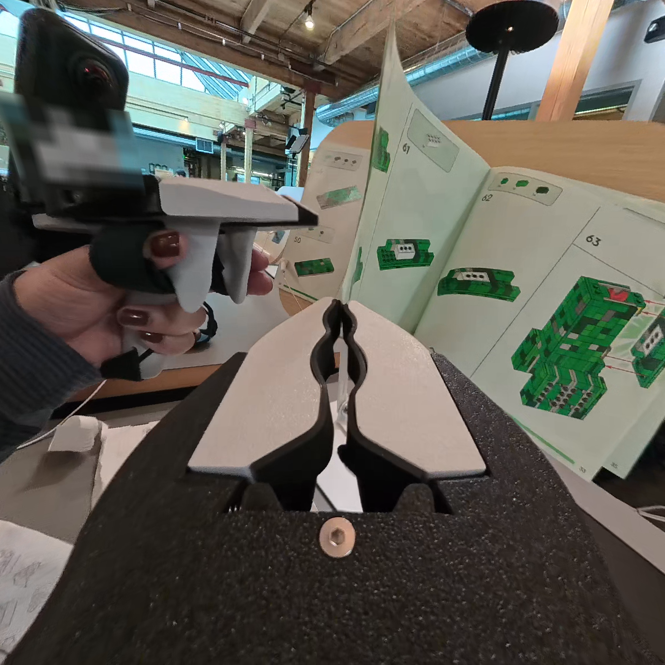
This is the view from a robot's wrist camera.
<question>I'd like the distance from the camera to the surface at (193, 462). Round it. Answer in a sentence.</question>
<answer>The camera sees the surface at (193, 462) at a depth of 7 cm.</answer>
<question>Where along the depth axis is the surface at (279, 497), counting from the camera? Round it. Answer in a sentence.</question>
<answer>The distance from the camera to the surface at (279, 497) is 7 cm.</answer>
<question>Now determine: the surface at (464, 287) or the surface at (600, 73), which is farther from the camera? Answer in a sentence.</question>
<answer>From the camera's viewpoint, the farther of the surface at (464, 287) and the surface at (600, 73) is the surface at (600, 73).</answer>
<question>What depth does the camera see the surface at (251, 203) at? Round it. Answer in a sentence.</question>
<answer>The distance from the camera to the surface at (251, 203) is 13 cm.</answer>
